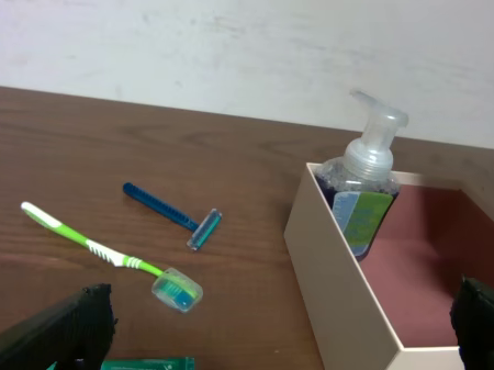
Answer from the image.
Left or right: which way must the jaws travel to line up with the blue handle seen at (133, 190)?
Horizontally, the blue handle is offset from the gripper to the left.
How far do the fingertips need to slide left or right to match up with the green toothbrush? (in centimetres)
Measured sideways from the fingers, the position of the green toothbrush is 8.0 cm to the left.
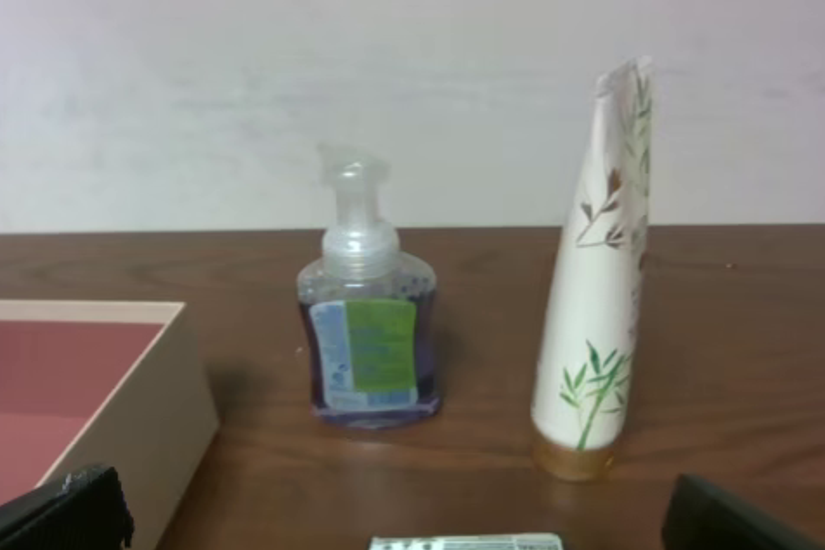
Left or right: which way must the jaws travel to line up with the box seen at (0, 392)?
Horizontally, the box seen at (0, 392) is offset from the gripper to the left.
